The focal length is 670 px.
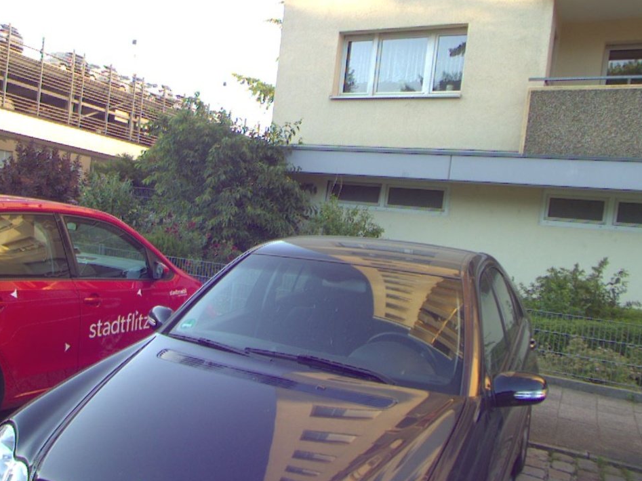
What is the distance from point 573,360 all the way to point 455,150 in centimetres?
529

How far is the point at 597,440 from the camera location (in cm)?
571

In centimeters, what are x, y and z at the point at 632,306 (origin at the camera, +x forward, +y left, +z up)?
(1153, -474, -101)

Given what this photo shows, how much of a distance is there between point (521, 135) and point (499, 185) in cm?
94

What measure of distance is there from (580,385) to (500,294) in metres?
4.33

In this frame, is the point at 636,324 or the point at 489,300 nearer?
the point at 489,300

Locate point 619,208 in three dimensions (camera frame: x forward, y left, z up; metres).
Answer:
(11.74, -4.64, 0.48)

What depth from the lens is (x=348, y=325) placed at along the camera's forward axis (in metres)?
4.18

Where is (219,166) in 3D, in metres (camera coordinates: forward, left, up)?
(12.60, 1.94, 1.36)

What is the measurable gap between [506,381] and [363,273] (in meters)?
0.86

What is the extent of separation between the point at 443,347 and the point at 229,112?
30.1 ft

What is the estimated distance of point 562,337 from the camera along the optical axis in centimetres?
890

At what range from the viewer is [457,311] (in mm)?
3804

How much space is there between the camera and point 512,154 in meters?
11.7

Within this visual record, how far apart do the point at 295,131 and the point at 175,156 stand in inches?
99.2

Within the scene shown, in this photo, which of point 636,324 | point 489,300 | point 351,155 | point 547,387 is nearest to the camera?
point 547,387

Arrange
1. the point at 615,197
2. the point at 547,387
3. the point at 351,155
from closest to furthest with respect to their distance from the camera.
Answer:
1. the point at 547,387
2. the point at 615,197
3. the point at 351,155

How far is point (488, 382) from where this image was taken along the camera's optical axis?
2.83 m

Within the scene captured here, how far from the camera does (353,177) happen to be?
13.4 m

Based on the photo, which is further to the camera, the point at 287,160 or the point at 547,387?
the point at 287,160

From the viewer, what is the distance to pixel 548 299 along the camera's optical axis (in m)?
9.69

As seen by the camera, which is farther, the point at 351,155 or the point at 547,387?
the point at 351,155

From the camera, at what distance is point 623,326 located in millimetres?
9225
